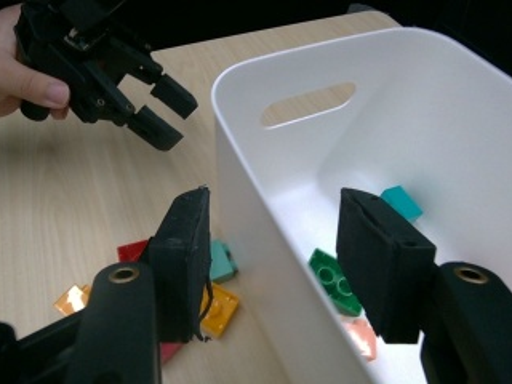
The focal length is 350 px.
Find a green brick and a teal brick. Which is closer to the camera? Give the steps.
Green brick: at (333, 280), depth: about 25.5 cm
Teal brick: at (404, 202), depth: about 29.4 cm
Compare the depths: 25.5 < 29.4
Answer: green brick
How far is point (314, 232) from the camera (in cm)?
31.0
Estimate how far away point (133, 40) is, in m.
0.297
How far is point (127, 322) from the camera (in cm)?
5.6
